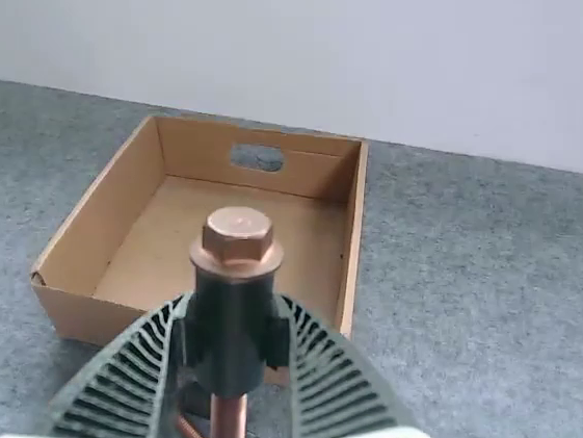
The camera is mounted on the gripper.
pixel (x=130, y=284) z distance from camera (m): 0.351
copper bolt in view: true
white wall pixel: (x=364, y=40)
range pixel (x=467, y=58) to the black sleeve near (x=230, y=342) (m): 0.418
